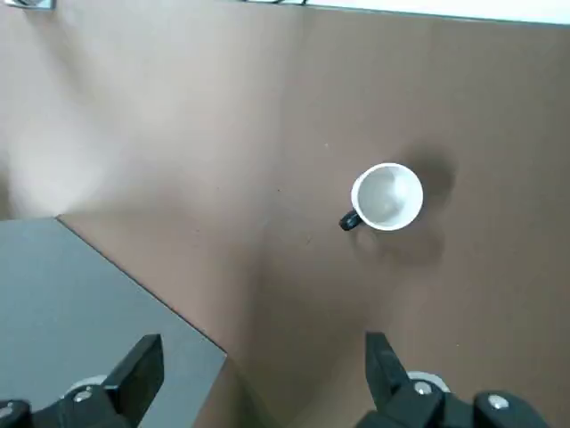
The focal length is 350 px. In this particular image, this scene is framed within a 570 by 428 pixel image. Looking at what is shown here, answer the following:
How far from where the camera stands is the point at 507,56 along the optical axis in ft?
1.759

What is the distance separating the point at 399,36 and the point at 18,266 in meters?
0.644

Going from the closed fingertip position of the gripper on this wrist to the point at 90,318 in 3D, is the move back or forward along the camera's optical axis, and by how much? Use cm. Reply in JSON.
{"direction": "forward", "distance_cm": 29.2}

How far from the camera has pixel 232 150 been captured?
22.90 inches

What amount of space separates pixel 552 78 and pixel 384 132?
0.880 feet

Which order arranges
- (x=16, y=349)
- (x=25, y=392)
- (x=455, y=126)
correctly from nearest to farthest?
(x=25, y=392) → (x=16, y=349) → (x=455, y=126)

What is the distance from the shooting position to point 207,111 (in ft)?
1.903

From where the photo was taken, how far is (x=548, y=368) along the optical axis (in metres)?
0.567

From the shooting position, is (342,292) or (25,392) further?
(342,292)

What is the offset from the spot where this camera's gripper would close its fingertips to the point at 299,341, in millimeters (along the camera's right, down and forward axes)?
(32, 163, 440)

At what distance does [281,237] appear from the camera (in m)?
0.586

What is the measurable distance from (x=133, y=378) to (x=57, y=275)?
0.452 m

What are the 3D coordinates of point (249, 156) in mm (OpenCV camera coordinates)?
(-61, -99, 580)

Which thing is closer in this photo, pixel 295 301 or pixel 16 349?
pixel 16 349

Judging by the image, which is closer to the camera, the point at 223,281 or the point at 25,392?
the point at 25,392

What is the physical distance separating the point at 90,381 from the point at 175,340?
0.173 m

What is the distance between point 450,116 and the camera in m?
0.549

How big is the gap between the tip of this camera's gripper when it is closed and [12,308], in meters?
0.377

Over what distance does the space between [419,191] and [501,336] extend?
301mm

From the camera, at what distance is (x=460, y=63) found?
21.35 inches

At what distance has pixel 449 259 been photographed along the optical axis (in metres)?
0.567

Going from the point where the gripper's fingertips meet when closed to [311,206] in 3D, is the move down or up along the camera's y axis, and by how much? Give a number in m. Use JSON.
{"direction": "up", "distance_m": 0.070}

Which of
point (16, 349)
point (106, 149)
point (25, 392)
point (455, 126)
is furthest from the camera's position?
point (106, 149)

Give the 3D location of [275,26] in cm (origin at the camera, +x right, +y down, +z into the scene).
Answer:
(-1.7, -31.0, 56.1)

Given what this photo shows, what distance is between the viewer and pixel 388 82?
0.553m

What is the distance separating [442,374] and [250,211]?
426 mm

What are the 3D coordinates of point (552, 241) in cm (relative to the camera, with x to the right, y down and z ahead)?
(43.0, 4.1, 55.2)
